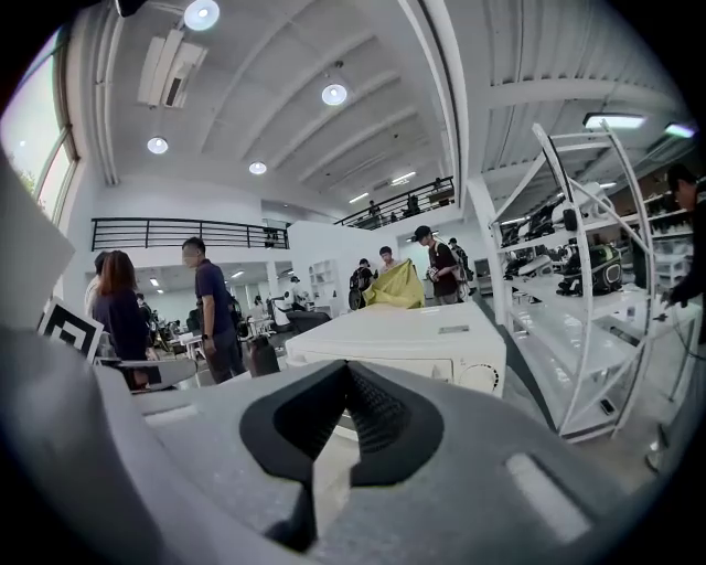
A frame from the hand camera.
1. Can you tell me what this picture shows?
A wide fisheye view past a dark gripper shows a white boxy object, several people standing around a bright hall, and a white metal shelving rack on the right.
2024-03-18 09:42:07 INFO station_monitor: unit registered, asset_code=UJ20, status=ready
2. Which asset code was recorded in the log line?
UJ20
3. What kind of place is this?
It is a large, bright indoor workspace with a high ceiling and an upper level behind railings.
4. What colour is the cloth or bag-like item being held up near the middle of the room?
It is yellow.
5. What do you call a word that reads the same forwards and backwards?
A palindrome
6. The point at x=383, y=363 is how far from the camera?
0.24m
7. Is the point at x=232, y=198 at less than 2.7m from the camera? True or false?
false
